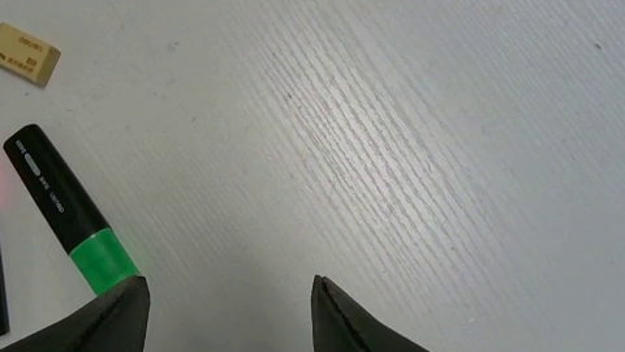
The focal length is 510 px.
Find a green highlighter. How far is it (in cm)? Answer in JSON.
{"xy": [83, 231], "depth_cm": 27.1}
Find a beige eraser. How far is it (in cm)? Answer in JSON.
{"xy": [17, 51], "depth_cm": 27.7}
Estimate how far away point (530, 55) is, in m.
0.261
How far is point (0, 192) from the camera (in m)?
0.292
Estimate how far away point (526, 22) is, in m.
0.261
